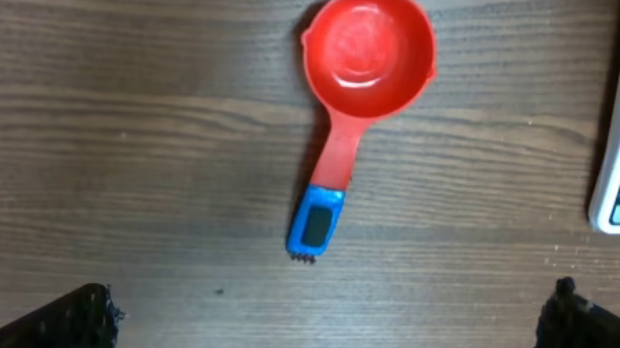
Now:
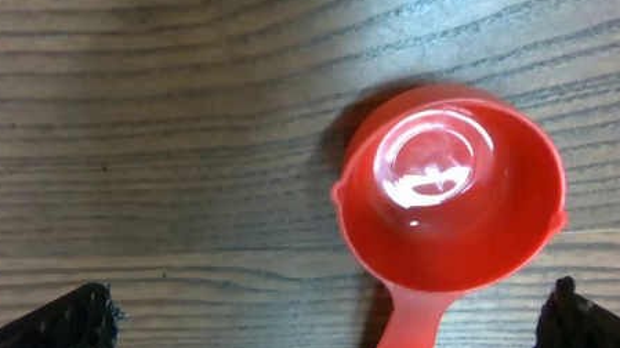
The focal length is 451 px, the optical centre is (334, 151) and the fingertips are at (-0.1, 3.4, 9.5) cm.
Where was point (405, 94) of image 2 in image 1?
out of view
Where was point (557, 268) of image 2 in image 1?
[434, 134]
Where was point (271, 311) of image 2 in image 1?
[243, 148]
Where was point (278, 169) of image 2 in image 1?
[262, 41]
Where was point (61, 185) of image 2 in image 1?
[106, 34]
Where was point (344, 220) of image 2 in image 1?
[306, 57]
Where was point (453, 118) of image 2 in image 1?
[377, 14]
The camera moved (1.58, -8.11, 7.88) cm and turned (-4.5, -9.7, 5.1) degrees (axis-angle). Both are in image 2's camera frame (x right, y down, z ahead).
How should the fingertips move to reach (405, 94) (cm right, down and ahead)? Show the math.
Same point in image 1: out of view, so can't triangulate
Estimated depth ≈ 13.2 cm
Right of the camera = (x - centre x) · depth / focal length = (405 - 334) · 13.2 / 451 = 2.1 cm
Down from the camera = (y - centre y) · depth / focal length = (94 - 151) · 13.2 / 451 = -1.7 cm
From the fingertips = (right, down, depth) - fingertips = (2.1, -1.7, 13.2) - (-0.1, 3.4, 9.5) = (2.2, -5.1, 3.7) cm
Would the fingertips close on that exact spot? no
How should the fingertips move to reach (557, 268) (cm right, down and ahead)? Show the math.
Same point in image 1: (434, 134)
Lens distortion: small
With the camera's turn undone = (434, 134) rotated by (4.5, 9.7, -5.1) degrees = (515, 83)
Parallax in y = 83 - 268 = -185 px
Pixels from centre = 83 - 151 = -68 px
Depth = (focal length · move down - pixels from centre · move ahead) / parallax = (451 · (-8.11) - (-68) · 7.88) / (-185) = (-3657.61 - (-535.84)) / (-185) = -3121.77 / (-185) = 16.9 cm
Right of the camera = (x - centre x) · depth / focal length = (557 - 334) · 16.9 / 451 = 8.4 cm
Down from the camera = (y - centre y) · depth / focal length = (268 - 151) · 16.9 / 451 = 4.4 cm
From the fingertips = (right, down, depth) - fingertips = (8.4, 4.4, 16.9) - (-0.1, 3.4, 9.5) = (8.5, 1.0, 7.4) cm
Would the fingertips close on that exact spot? no
